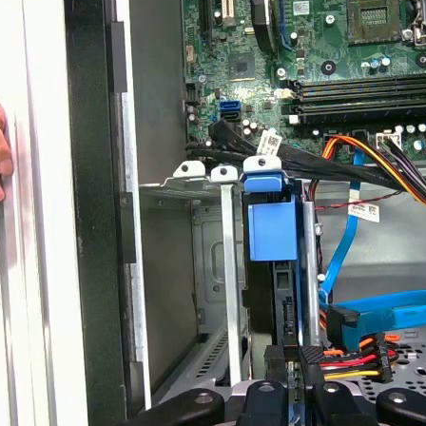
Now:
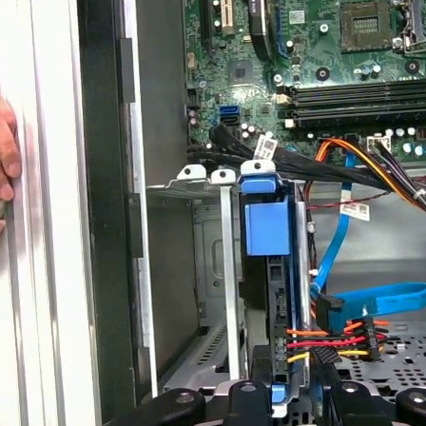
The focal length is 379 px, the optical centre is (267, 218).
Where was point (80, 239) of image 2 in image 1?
[73, 241]
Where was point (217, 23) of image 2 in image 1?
[217, 14]
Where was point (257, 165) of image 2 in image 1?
[261, 162]
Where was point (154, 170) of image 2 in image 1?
[148, 167]
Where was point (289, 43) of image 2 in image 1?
[293, 35]
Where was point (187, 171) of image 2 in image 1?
[185, 168]
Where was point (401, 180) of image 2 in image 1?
[414, 179]
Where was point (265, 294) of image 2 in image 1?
[271, 303]
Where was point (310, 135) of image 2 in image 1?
[315, 132]
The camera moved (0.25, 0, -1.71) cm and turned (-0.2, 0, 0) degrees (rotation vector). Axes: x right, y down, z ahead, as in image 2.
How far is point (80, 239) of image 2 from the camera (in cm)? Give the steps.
Match in image 1: (73, 241)
Lens distortion: small
Corrected for the turn = (73, 241) rotated by (0.2, 0, 0) degrees = (73, 240)
Disparity in x = 73 - 80 = -7 px, too small to triangulate
Estimated depth: about 37.0 cm
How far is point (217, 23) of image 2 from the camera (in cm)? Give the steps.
Match in image 1: (217, 14)
Lens distortion: small
Corrected for the turn = (217, 14) rotated by (0.2, 0, 0) degrees = (217, 12)
Disparity in y = 12 - 23 = -11 px
Pixels from centre = 12 - 218 = -206 px
Depth = (focal length * move down - pixels from centre * move ahead) / disparity = (379 * 0 - (-206) * (-1.71)) / (-11) = (0 - 352.26) / (-11) = -352.26 / (-11) = 32.0 cm
